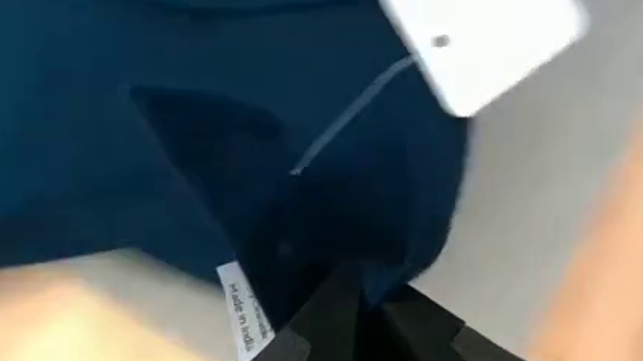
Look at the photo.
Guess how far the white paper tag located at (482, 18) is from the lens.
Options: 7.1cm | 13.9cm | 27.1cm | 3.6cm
27.1cm
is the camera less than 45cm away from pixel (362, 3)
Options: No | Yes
Yes
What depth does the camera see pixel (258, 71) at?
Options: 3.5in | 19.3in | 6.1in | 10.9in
10.9in
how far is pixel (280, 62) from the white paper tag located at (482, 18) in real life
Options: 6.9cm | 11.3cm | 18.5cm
11.3cm
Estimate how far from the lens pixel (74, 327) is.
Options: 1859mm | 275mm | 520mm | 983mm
275mm
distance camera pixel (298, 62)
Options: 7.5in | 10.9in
10.9in
